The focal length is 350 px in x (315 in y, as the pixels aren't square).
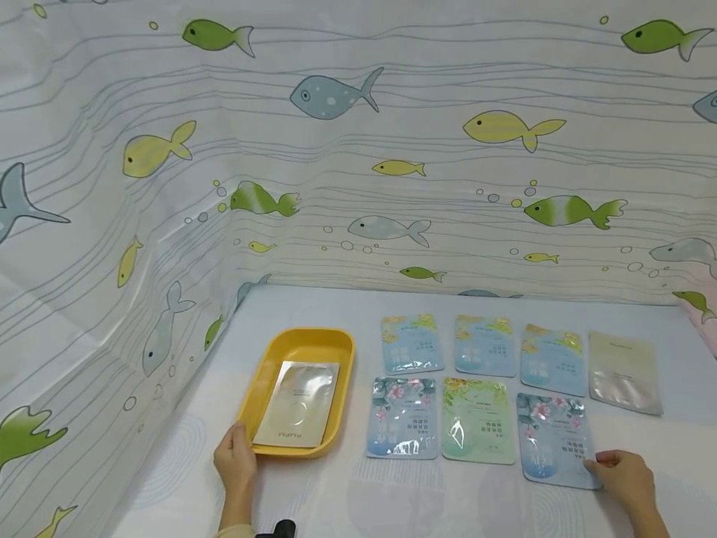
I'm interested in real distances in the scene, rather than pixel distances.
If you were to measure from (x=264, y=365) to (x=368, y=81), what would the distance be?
54.1cm

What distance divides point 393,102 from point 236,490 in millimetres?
650

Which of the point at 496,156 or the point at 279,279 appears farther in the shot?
the point at 279,279

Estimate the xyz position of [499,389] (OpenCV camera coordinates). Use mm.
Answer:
(255, 244, 610)

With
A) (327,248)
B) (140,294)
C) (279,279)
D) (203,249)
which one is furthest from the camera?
(279,279)

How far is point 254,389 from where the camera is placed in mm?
625

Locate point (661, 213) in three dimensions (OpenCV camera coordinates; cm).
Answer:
(53.5, -10.9, 55.8)

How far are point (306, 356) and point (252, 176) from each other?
0.387 metres

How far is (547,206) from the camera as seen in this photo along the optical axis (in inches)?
23.25

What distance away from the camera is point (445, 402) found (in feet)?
1.988

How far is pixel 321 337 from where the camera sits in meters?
0.667

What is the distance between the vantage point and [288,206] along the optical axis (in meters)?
0.664

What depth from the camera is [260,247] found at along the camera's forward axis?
2.546 ft

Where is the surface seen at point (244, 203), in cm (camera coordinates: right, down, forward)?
(-21.2, -13.7, 69.4)

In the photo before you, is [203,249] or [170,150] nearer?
[170,150]

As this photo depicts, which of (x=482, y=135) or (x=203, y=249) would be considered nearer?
(x=482, y=135)

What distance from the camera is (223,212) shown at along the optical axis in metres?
0.667

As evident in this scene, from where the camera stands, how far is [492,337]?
0.694 m

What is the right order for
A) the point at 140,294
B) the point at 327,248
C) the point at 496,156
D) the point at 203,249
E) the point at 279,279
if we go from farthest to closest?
the point at 279,279 > the point at 327,248 > the point at 203,249 > the point at 496,156 > the point at 140,294

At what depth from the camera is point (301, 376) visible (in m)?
0.671

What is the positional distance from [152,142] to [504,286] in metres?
0.687

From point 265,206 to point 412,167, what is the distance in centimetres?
28.3

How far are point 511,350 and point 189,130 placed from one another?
2.305ft
